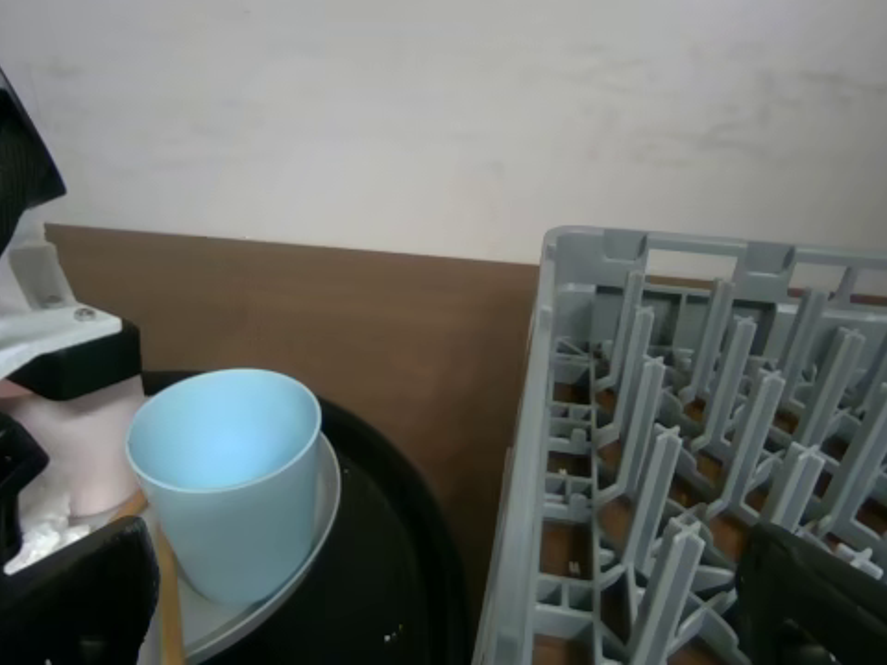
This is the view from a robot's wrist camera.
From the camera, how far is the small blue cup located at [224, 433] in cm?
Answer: 27.7 centimeters
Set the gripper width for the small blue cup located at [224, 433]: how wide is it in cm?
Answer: 6.4 centimeters
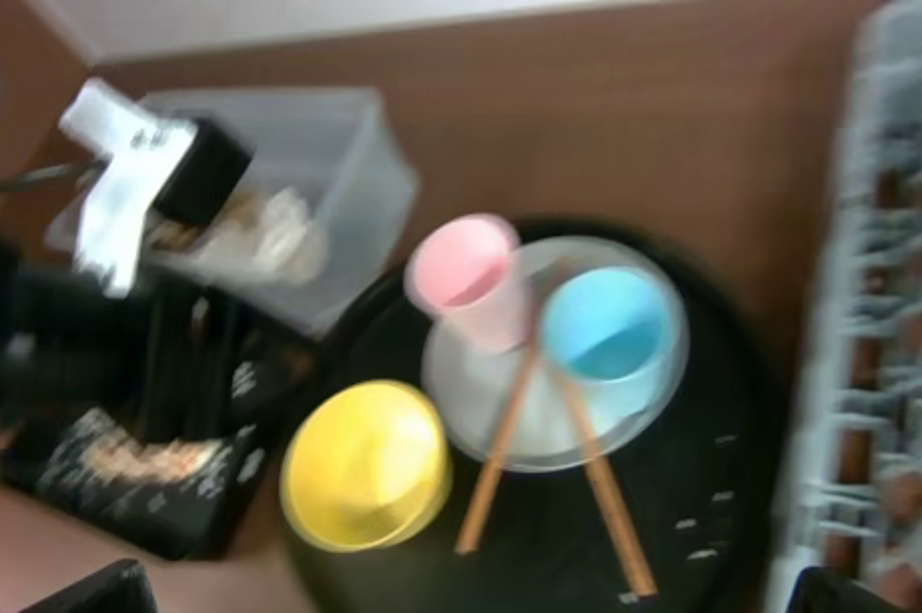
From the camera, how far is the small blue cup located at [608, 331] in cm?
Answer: 43.0 centimeters
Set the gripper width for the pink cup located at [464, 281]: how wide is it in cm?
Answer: 8.4 centimeters
